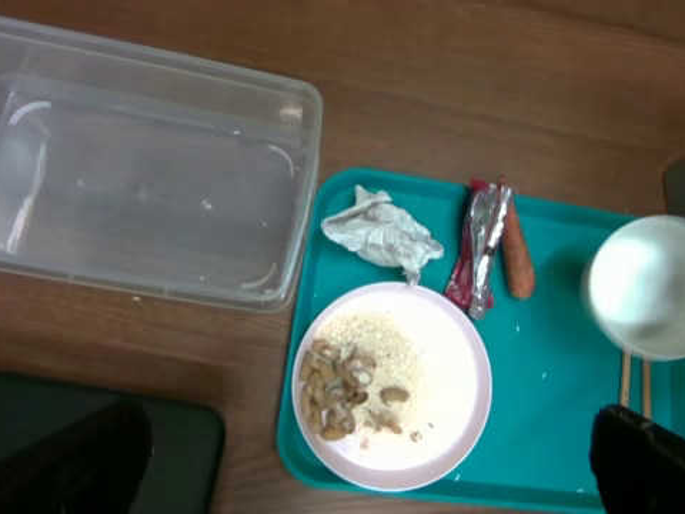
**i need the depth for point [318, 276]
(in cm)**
45.7 cm

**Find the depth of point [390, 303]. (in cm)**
44.2 cm

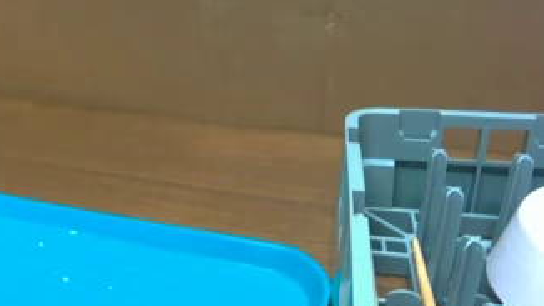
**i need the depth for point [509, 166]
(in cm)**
43.9 cm

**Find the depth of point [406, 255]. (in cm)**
40.5 cm

